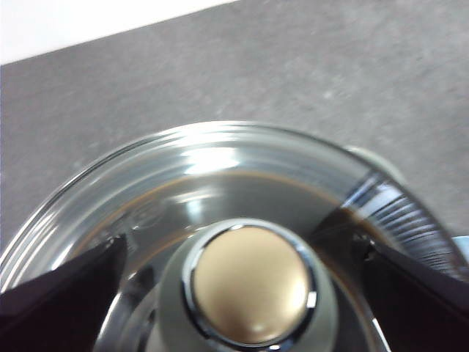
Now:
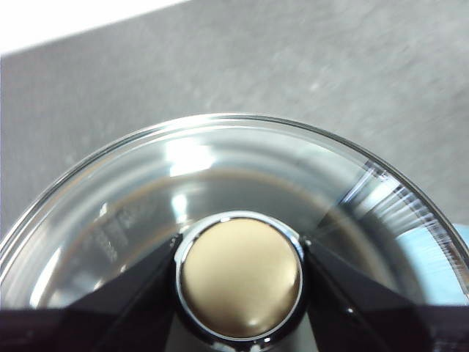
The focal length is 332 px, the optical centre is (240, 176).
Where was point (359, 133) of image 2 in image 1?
[376, 140]
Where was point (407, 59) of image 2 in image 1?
[421, 68]
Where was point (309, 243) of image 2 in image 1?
moved
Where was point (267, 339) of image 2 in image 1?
moved
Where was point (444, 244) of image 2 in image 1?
moved
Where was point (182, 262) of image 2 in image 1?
moved
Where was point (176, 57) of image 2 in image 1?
[187, 65]
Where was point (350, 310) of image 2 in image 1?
on the gripper
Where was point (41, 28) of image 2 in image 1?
[51, 36]
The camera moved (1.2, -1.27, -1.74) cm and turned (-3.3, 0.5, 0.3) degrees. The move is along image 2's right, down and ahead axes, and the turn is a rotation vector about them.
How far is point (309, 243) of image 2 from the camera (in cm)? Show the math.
Same point in image 1: it moved, so can't triangulate
Estimated depth ≈ 11.8 cm
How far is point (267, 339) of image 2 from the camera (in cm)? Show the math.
Same point in image 1: it moved, so can't triangulate
Estimated depth ≈ 9.4 cm
